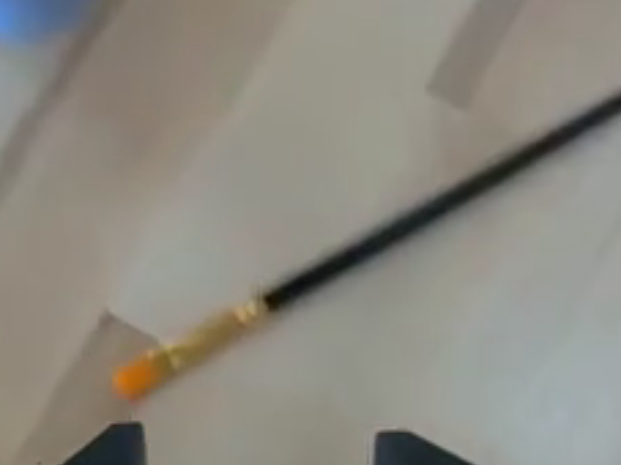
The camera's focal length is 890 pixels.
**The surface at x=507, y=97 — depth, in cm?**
About 25.0 centimeters

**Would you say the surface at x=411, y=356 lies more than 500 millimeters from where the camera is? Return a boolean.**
False

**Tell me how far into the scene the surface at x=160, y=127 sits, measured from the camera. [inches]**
About 9.8 inches

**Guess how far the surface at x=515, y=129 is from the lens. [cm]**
About 24.9 centimeters

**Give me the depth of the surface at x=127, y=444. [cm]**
About 9.5 centimeters

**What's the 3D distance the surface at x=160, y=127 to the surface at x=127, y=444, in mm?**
About 164 millimeters

